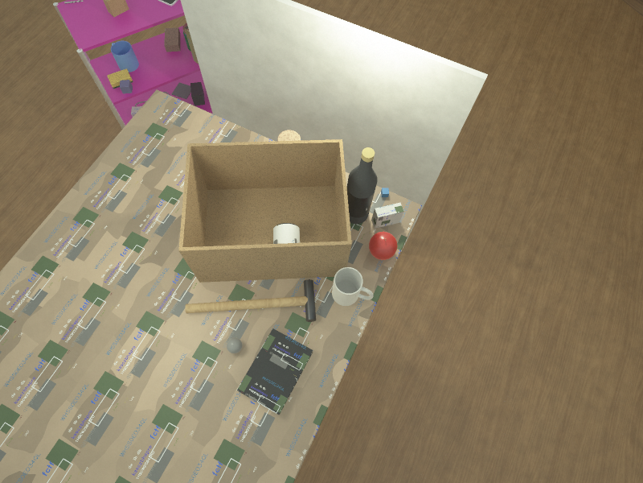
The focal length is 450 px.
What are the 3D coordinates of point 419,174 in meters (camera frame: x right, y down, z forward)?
(0.354, -0.243, 1.624)

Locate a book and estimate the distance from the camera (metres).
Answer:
(275,371), 1.115 metres

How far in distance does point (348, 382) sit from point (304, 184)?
39.87 inches

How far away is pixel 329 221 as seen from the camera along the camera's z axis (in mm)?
1315

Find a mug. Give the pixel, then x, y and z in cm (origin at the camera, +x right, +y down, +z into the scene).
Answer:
(349, 285), at (7.6, 12.1, 123.5)

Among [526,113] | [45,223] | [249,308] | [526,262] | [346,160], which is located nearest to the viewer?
[249,308]

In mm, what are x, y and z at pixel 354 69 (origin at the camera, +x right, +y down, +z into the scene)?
(100, -515, 1344)

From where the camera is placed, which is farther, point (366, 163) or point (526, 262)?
point (526, 262)

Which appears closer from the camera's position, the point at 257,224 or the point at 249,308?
the point at 249,308

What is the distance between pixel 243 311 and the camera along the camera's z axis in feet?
3.938

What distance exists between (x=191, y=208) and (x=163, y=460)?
1.983 feet

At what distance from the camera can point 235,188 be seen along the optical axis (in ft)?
4.427

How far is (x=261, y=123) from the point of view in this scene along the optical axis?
1823mm

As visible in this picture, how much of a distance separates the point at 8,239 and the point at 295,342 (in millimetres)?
1821

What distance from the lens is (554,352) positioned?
80.47 inches

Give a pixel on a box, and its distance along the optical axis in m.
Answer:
(387, 215), 1.252 m

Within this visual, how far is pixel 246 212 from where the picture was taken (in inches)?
51.96

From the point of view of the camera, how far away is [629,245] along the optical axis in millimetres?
2280

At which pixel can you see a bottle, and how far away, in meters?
(362, 187), 1.141 meters

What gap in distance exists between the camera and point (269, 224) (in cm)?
130.6

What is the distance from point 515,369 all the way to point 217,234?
149.5cm
